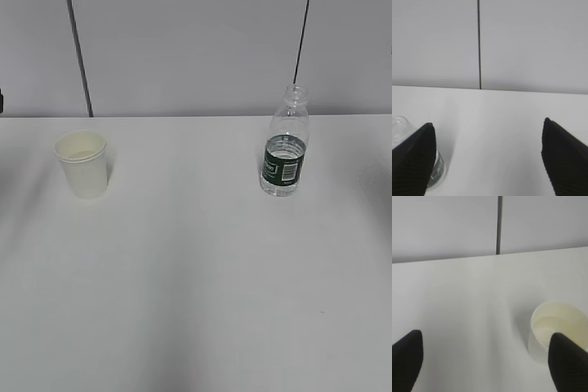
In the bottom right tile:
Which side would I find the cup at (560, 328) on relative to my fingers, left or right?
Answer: right
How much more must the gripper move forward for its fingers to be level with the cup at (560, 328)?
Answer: 16 centimetres
